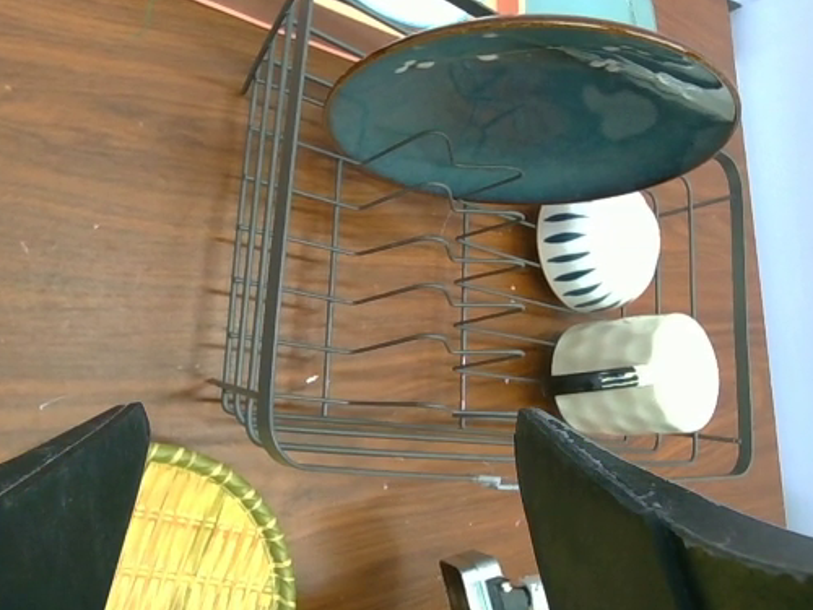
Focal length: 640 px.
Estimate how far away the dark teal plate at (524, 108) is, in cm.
30.8
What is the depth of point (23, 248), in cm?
30.2
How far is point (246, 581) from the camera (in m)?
0.33
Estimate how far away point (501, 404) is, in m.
0.48
